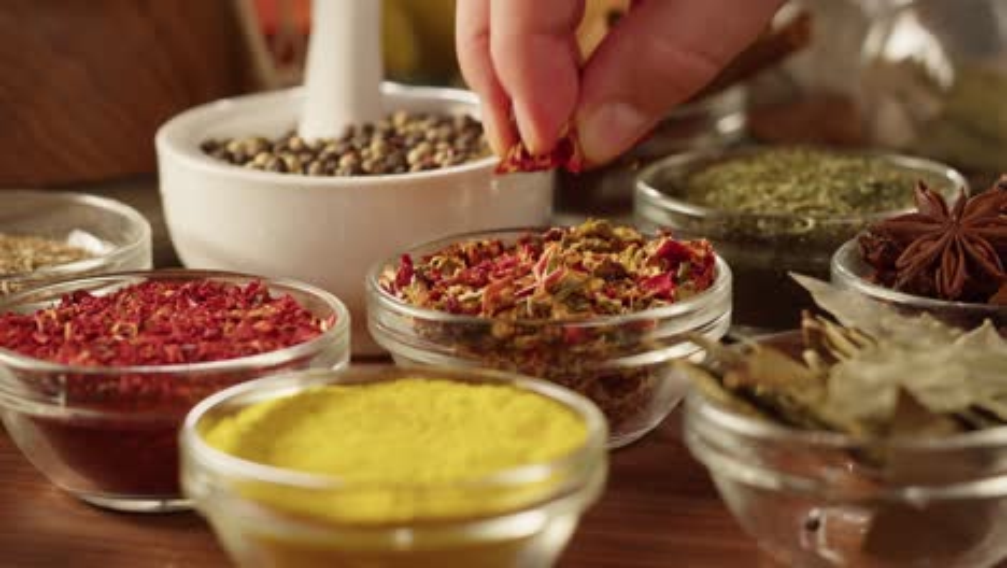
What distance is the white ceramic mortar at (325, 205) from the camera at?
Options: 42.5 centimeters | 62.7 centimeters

62.7 centimeters

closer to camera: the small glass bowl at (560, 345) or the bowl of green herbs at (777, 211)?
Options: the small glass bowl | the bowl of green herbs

the small glass bowl

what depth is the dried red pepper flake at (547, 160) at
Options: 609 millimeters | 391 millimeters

609 millimeters

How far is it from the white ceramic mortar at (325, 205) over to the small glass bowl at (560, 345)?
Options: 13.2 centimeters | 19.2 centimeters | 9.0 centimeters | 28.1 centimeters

9.0 centimeters

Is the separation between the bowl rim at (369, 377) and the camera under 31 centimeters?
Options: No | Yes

No

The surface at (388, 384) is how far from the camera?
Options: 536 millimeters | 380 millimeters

536 millimeters

